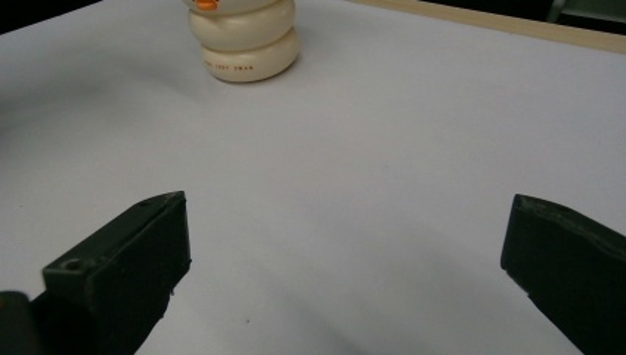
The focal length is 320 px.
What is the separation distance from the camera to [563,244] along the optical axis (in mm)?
70

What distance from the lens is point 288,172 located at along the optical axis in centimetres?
23.6

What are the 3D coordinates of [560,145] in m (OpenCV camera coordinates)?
(0.177, -0.023, 0.228)

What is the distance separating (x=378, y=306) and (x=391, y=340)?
0.017m

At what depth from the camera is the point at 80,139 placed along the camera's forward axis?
0.937ft

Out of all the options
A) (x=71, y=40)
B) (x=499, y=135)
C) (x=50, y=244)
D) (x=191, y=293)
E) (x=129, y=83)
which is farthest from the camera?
(x=71, y=40)

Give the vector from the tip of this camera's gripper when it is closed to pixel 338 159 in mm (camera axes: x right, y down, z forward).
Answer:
(11, -20, 128)

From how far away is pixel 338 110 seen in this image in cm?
28.0

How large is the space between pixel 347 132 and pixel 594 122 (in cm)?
18.6

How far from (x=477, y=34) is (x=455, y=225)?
0.260 m

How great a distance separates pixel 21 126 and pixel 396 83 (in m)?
0.362

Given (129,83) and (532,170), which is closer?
(532,170)

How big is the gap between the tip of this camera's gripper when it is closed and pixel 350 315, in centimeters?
8.3

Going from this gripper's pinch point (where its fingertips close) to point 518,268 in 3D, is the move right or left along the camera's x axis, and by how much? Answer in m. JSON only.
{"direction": "right", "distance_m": 0.044}

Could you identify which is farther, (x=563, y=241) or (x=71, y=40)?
(x=71, y=40)

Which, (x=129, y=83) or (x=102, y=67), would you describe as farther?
(x=102, y=67)

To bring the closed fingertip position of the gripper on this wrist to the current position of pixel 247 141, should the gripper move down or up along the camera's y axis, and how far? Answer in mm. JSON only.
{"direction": "up", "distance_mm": 36}

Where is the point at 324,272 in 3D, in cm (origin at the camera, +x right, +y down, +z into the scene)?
(0.6, 5.4, 18.1)

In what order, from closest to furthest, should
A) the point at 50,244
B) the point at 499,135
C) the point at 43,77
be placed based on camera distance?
the point at 50,244
the point at 499,135
the point at 43,77

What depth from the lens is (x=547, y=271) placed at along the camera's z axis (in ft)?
0.245

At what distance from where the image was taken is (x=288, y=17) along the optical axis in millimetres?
296

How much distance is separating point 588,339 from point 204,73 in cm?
35.9

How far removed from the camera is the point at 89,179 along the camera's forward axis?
0.821 ft

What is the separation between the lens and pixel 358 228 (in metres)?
0.198

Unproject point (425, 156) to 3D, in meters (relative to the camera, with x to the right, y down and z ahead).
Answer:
(0.082, -0.015, 0.234)

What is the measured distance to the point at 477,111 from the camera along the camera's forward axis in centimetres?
26.2

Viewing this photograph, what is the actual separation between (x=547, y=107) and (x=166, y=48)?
410 mm
